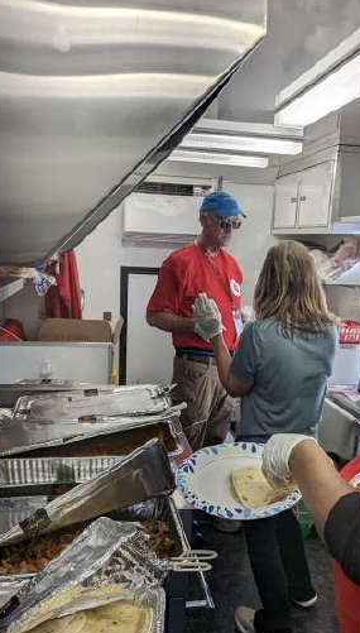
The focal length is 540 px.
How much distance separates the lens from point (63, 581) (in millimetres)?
1170

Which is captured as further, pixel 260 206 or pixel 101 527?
pixel 260 206

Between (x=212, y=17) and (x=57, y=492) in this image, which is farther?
(x=57, y=492)

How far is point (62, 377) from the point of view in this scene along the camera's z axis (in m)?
3.18

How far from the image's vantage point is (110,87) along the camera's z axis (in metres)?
0.99

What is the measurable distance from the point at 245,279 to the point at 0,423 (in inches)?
136

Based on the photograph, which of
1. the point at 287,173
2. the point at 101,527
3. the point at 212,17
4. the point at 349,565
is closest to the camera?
the point at 349,565

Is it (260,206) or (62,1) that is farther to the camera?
(260,206)

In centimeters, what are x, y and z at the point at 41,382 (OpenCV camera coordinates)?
(-72, 35, 283)

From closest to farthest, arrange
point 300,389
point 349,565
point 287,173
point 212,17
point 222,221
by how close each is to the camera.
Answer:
1. point 349,565
2. point 212,17
3. point 300,389
4. point 222,221
5. point 287,173

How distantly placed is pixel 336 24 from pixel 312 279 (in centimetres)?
91

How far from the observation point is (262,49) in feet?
6.71

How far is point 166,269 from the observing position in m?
3.29

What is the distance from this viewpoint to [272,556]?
87.6 inches

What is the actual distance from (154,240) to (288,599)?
3295 millimetres

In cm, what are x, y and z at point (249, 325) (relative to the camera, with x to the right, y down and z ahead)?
(30, 5, 231)

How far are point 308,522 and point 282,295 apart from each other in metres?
1.62

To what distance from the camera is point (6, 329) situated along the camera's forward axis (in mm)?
3889

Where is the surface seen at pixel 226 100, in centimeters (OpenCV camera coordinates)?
(24, -106, 281)

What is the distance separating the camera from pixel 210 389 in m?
3.31

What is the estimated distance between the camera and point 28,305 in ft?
15.0

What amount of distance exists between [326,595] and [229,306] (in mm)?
1736

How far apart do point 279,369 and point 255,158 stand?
1.88 metres
